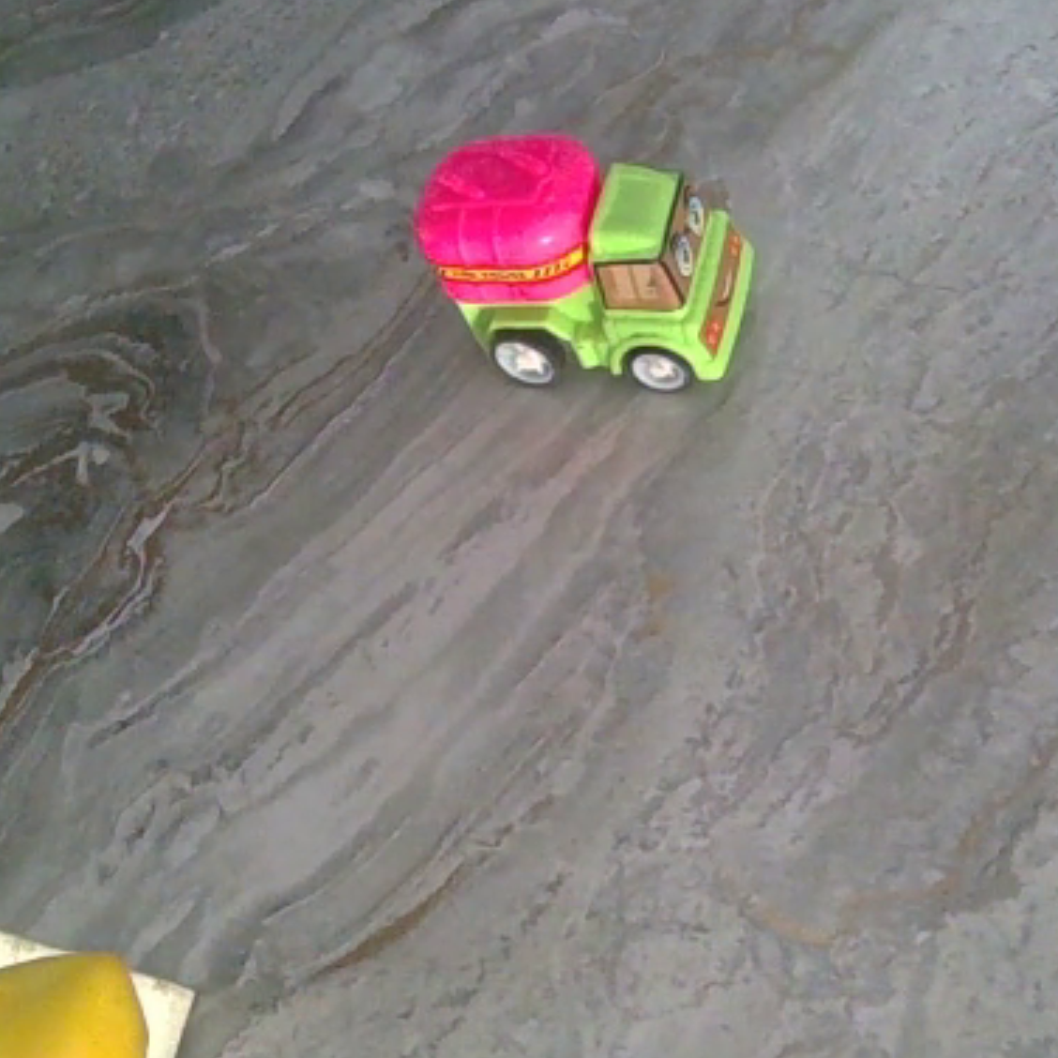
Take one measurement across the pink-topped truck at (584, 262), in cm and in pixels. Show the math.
True size ≈ 5.4 cm
Edges: (424, 253), (750, 272)
Size in the image = √((750 − 424)² + (272 − 253)²) = 327 px
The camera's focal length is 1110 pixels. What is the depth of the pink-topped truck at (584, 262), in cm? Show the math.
Distance from the camera = focal length × true size / size in the image = 1110 × 5.4 / 327 = 18.3 cm
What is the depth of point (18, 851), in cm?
16.4
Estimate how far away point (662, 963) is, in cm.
14.4
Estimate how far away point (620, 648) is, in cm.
16.7
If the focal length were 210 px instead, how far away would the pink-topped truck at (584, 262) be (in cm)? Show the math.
Distance from the camera = focal length × true size / size in the image = 210 × 5.4 / 327 = 3.5 cm
